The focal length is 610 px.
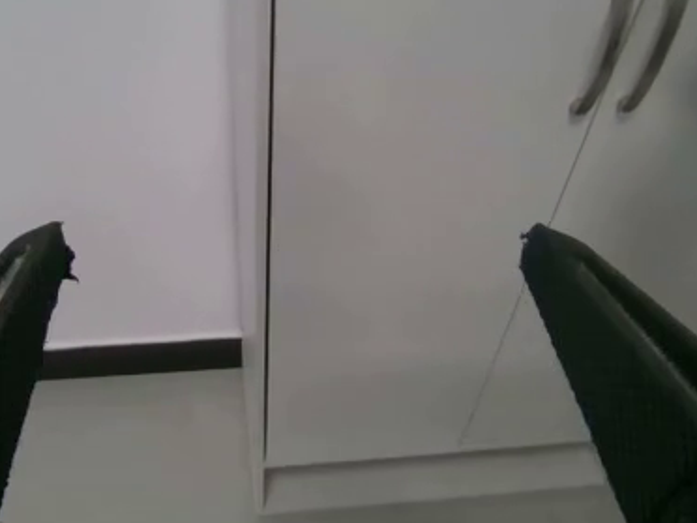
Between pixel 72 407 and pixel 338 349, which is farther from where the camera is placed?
pixel 72 407

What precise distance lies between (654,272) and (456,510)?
48.8 centimetres

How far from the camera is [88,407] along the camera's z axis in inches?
37.61

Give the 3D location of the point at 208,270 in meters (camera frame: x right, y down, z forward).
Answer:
(-0.217, 0.014, 0.918)

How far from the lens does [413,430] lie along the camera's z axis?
0.808m

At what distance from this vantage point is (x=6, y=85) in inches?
26.11

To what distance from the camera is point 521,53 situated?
47.5 cm

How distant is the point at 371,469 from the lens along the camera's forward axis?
956 millimetres

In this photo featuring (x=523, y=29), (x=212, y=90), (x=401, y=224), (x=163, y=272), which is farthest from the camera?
(x=163, y=272)

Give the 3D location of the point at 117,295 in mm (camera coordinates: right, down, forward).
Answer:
(-361, 52, 904)

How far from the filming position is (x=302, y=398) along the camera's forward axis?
2.302ft

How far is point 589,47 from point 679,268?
31.1 cm

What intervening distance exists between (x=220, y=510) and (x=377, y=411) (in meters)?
0.323

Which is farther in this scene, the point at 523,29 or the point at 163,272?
the point at 163,272

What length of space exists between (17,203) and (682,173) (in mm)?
760

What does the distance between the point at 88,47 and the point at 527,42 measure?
1.567 feet

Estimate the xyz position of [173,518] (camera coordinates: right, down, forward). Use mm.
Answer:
(-260, 382, 868)

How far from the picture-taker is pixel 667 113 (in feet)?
1.806

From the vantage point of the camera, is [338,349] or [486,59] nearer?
[486,59]

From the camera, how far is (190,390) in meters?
1.009

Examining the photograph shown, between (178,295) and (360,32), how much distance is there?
615 mm

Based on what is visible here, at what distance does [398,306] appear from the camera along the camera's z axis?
0.630 m

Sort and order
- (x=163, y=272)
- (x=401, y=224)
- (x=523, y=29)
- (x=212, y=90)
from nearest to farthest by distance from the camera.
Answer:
(x=523, y=29)
(x=401, y=224)
(x=212, y=90)
(x=163, y=272)
